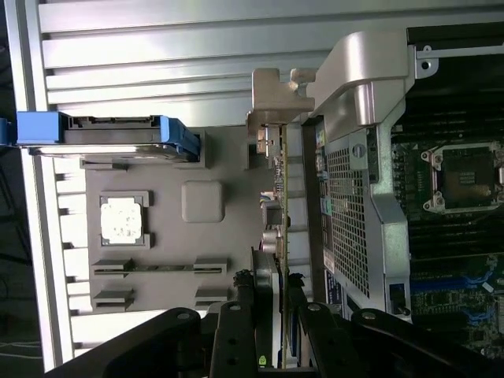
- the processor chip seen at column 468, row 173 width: 58 mm
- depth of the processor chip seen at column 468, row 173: 340 mm
